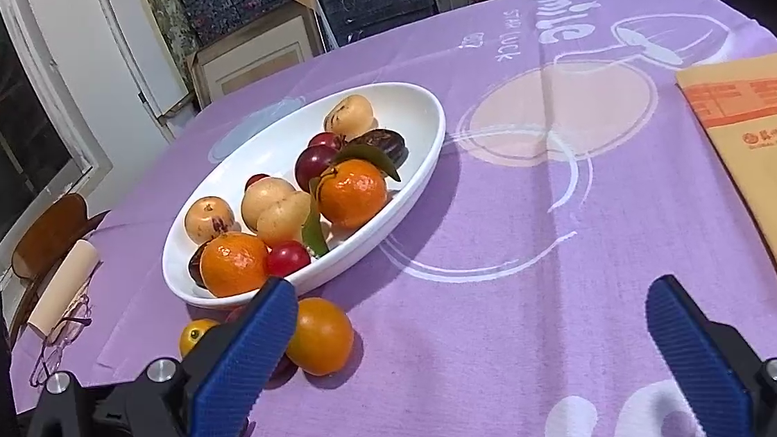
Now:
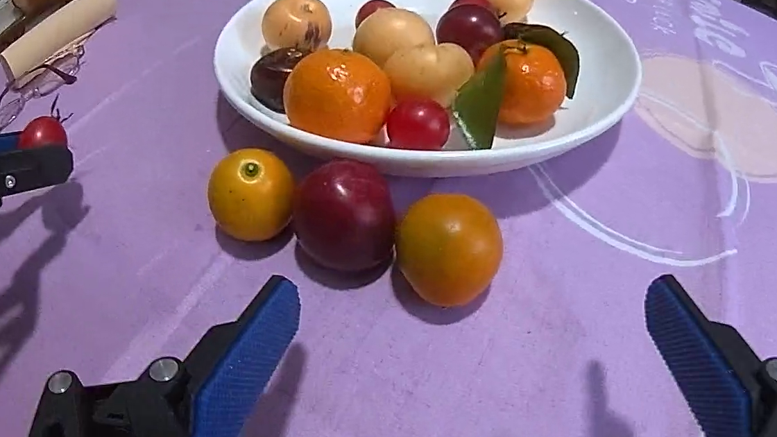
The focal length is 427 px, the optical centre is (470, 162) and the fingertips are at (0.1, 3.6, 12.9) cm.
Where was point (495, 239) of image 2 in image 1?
[342, 320]
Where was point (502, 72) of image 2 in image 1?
[320, 200]
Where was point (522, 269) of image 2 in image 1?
[384, 330]
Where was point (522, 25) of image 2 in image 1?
[355, 140]
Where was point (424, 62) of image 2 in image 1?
[274, 217]
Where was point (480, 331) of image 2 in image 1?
[361, 384]
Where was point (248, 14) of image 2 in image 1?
[177, 227]
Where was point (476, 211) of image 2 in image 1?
[321, 305]
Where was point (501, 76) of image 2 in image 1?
[320, 203]
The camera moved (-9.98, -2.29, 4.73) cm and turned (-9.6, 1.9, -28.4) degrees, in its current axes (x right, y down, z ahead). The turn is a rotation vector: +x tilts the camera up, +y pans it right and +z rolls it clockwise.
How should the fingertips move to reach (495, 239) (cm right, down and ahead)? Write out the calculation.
Same point in image 1: (342, 320)
Lens distortion: too large to triangulate
Estimated depth ≈ 14.3 cm
Right of the camera = (x - centre x) · depth / focal length = (495 - 470) · 14.3 / 427 = 0.8 cm
Down from the camera = (y - centre y) · depth / focal length = (239 - 162) · 14.3 / 427 = 2.6 cm
From the fingertips = (right, down, depth) - fingertips = (0.8, 2.6, 14.3) - (0.1, 3.6, 12.9) = (0.7, -1.0, 1.4) cm
Would closing now pinch that exact spot? no
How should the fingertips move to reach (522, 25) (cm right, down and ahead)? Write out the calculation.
Same point in image 1: (355, 140)
Lens distortion: small
Corrected for the turn = (355, 140) rotated by (9.6, -1.9, 28.4) degrees = (379, 11)
Shift in x = 379 - 522 = -143 px
Pixels from centre = 379 - 470 = -91 px
Depth = (focal length · move right - pixels from centre · move ahead) / shift = (427 · (-9.98) - (-91) · 4.73) / (-143) = (-4261.46 - (-430.43)) / (-143) = -3831.03 / (-143) = 26.8 cm
Right of the camera ≈ 3.4 cm
Down from the camera ≈ -9.0 cm
From the fingertips = (right, down, depth) - fingertips = (3.4, -9.0, 26.8) - (0.1, 3.6, 12.9) = (3.3, -12.6, 13.9) cm
Would closing now pinch that exact spot? no
